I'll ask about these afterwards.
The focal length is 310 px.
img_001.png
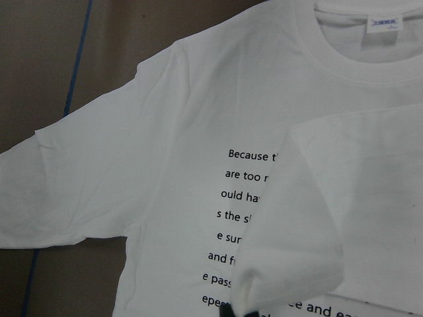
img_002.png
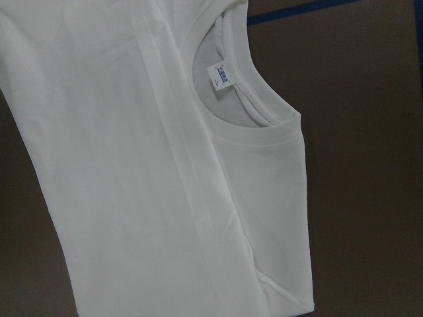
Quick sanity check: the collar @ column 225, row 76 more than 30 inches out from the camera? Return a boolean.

false

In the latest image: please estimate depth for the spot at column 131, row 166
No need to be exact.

15 inches

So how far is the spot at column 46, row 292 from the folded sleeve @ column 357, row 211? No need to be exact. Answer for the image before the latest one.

16 inches

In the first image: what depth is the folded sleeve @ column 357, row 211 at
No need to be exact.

11 inches

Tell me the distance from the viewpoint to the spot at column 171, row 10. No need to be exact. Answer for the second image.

15 inches

